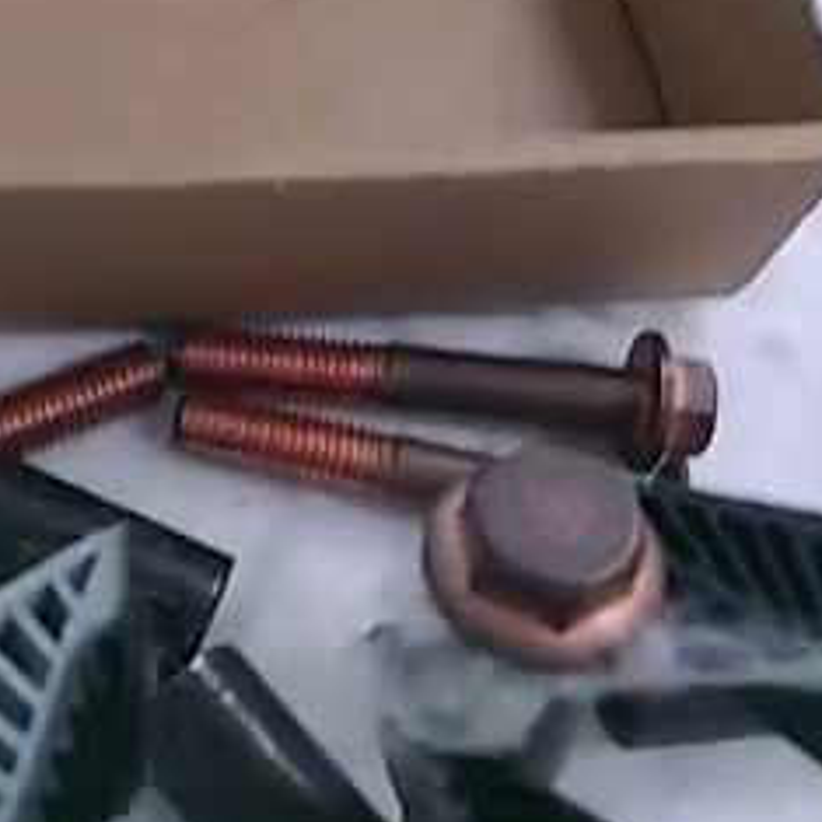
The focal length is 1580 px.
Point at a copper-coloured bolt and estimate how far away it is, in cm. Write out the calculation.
Position in the image: (540, 554)
Edges: (438, 603), (647, 524)
Apparent span = sqrt((647 - 438)**2 + (603 - 524)**2) = 223 px
Actual span ~ 2.0 cm
Distance = focal length * actual span / apparent span = 1580 * 2.0 / 223 = 14.2 cm
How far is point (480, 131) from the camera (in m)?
0.254
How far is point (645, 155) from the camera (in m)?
0.203
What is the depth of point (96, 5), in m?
0.256
